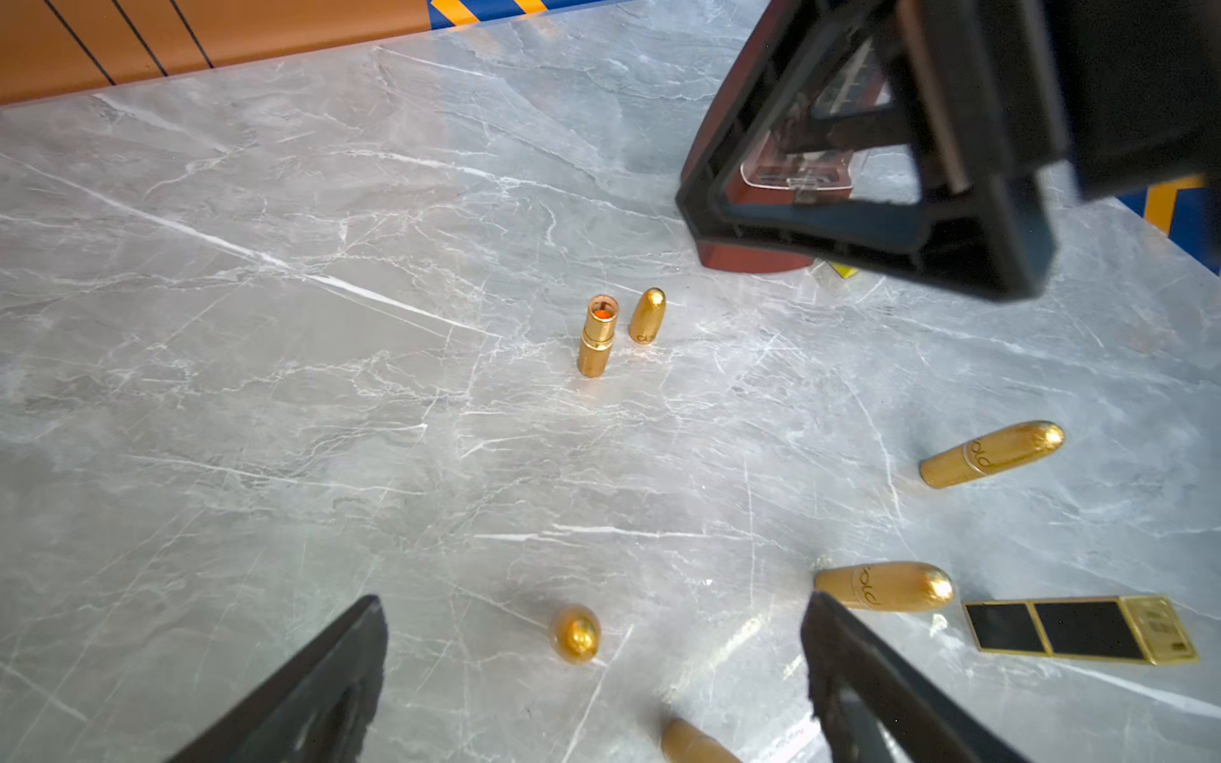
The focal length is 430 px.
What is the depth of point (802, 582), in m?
0.23
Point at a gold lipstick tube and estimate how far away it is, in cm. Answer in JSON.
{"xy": [1024, 443], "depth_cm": 21.4}
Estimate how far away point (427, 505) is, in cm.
22.7
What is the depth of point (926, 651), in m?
0.23
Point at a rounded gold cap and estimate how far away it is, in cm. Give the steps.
Pixel: (650, 308)
Opposite edges: (638, 342), (658, 289)
Apparent span = sqrt((658 - 638)**2 + (342 - 289)**2) = 57 px
Real span ~ 3.8 cm
Distance from the camera = focal length * real span / apparent span = 430 * 3.8 / 57 = 28.7 cm
